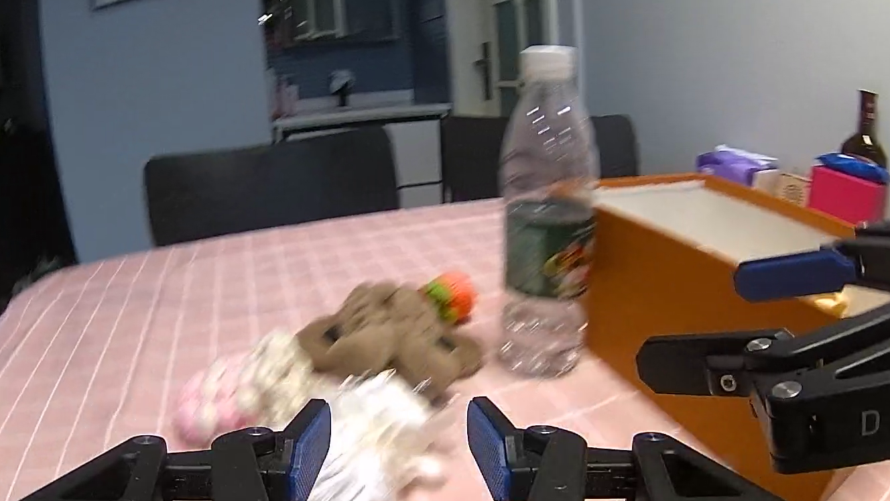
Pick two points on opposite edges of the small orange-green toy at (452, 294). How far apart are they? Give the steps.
Real size ≈ 4.2 cm
Edges: (439, 275), (469, 317)
Apparent size = √((469 − 439)² + (317 − 275)²) = 52 px
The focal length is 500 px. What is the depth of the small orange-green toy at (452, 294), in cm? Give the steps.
Depth = focal length × real size ÷ apparent size = 500 × 4.2 ÷ 52 = 40.4 cm
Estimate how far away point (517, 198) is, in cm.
28.5
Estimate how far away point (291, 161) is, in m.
0.75
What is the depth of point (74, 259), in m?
2.89
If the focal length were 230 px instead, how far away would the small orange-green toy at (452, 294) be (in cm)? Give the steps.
Depth = focal length × real size ÷ apparent size = 230 × 4.2 ÷ 52 = 18.6 cm
